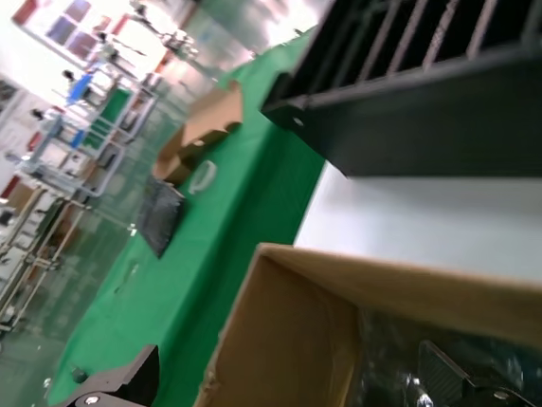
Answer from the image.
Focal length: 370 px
(1) Do you see a black container anywhere? (Y/N)
Solution: Y
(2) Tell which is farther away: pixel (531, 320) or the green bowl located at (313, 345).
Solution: I can't spot any green bowl.
(3) Work out how far pixel (360, 115) is from the camera's viewpoint.
Solution: 353 mm
